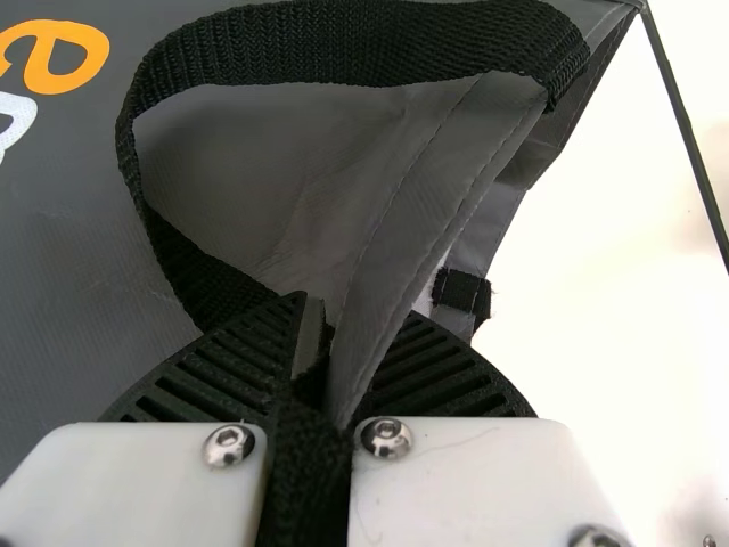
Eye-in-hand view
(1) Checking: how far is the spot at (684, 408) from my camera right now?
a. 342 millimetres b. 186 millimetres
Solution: a
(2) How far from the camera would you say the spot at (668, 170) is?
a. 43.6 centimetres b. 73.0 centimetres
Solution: a
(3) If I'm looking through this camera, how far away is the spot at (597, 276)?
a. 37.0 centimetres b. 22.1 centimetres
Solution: a
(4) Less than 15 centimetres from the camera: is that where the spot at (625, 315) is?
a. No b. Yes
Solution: a
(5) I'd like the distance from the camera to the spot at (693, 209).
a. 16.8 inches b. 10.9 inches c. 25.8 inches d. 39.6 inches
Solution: a
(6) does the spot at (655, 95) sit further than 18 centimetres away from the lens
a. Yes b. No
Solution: a
